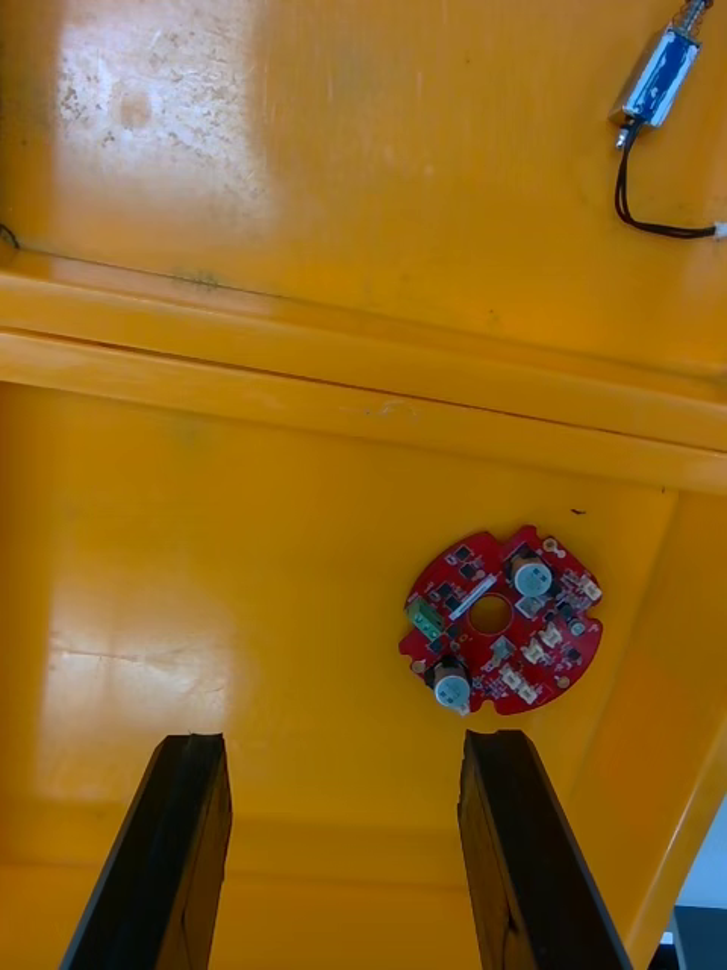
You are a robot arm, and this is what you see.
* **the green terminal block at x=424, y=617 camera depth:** 26 cm
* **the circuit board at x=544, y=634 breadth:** 9 cm
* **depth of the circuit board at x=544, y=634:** 28 cm
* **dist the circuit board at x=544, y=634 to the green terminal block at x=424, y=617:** 6 cm
